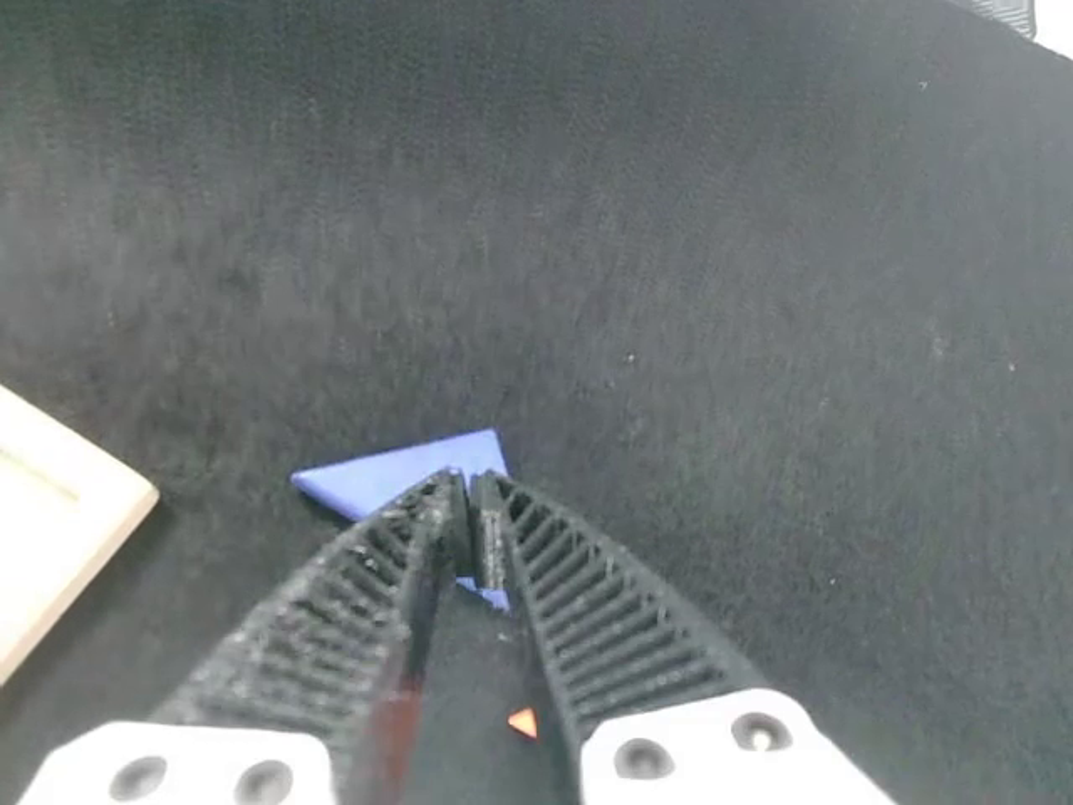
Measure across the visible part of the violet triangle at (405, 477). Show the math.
True size ~ 4.4 cm
Endpoints: (312, 499), (502, 456)
Size in the image = sqrt((502 - 312)**2 + (499 - 456)**2) = 195 px
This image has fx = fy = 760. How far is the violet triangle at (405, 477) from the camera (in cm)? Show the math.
Distance = focal length * true size / size in the image = 760 * 4.4 / 195 = 17.1 cm
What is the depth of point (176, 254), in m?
0.192
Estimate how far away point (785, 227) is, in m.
0.238
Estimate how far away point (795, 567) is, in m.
0.196
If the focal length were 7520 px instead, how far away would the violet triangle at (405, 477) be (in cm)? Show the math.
Distance = focal length * true size / size in the image = 7520 * 4.4 / 195 = 169.7 cm
